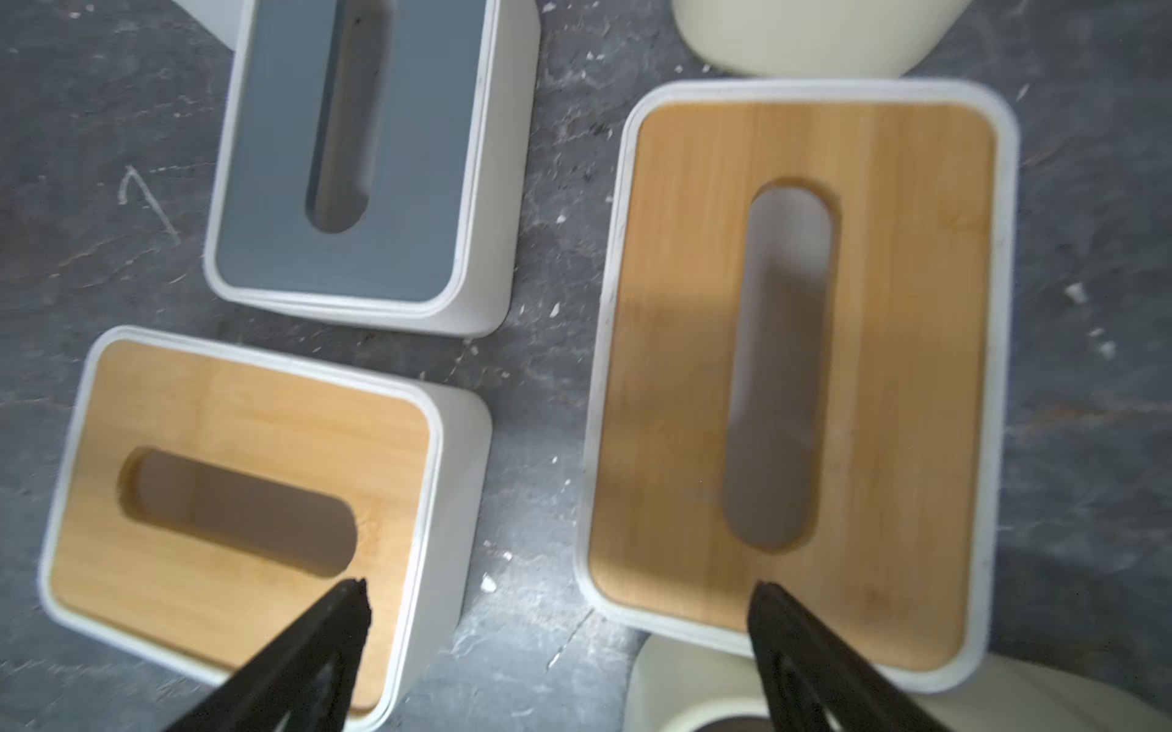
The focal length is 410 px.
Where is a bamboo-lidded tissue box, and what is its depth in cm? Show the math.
Position in the image: (901, 355)
Edge pixels: (593, 361), (1005, 391)
Size in the image = √((1005 - 593)² + (391 - 361)²) = 413 px
Real size ≈ 13.1 cm
Distance = focal length × real size / size in the image = 410 × 13.1 / 413 = 13.0 cm
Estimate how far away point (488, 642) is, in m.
0.206
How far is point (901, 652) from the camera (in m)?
0.126
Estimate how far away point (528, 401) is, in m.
0.212
